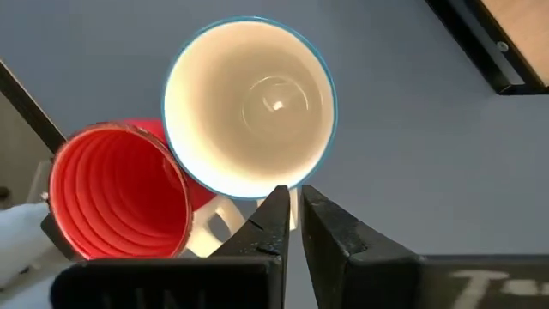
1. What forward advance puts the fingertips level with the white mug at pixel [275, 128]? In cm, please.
11.0
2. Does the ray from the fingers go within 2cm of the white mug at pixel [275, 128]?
Yes.
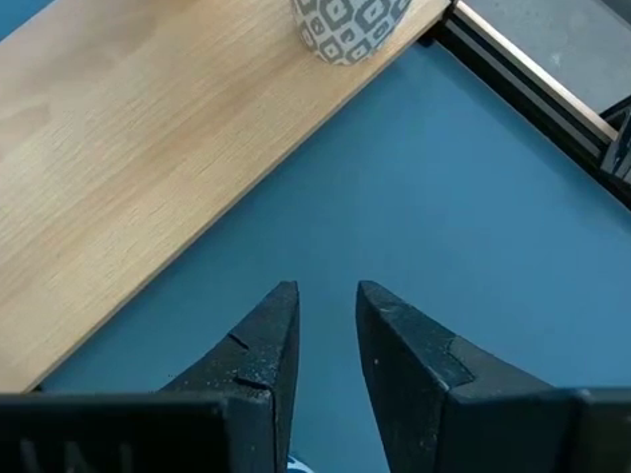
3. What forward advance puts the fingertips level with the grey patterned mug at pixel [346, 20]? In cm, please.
17.6
